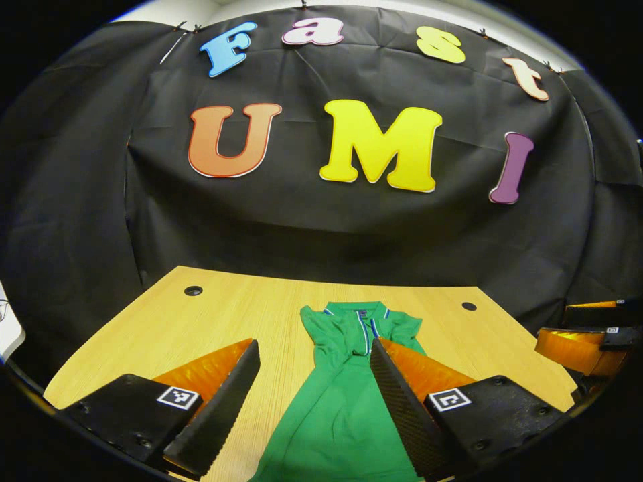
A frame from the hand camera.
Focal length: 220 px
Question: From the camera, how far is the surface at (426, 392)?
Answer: Roughly 6.8 centimetres

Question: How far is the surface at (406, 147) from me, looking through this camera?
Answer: Roughly 50.4 centimetres

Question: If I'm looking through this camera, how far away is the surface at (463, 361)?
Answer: Roughly 31.5 centimetres

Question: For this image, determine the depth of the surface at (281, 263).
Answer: Roughly 66.3 centimetres

